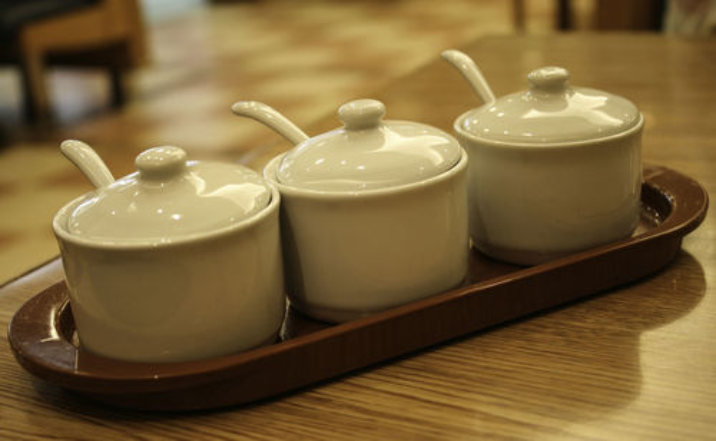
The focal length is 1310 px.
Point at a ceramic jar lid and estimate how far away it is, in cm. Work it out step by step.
Position in the image: (169, 199)
Edges: (69, 216), (267, 185)
Size in the image = √((267 - 69)² + (216 - 185)²) = 200 px
True size ≈ 7.5 cm
Depth = focal length · true size / size in the image = 1310 · 7.5 / 200 = 49.1 cm
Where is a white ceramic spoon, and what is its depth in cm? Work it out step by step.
Position in the image: (271, 119)
Edges: (235, 103), (307, 138)
Size in the image = √((307 - 235)² + (138 - 103)²) = 80 px
True size ≈ 3.4 cm
Depth = focal length · true size / size in the image = 1310 · 3.4 / 80 = 55.7 cm
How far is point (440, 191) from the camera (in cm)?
51.7
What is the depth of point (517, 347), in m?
0.525
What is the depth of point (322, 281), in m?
0.523
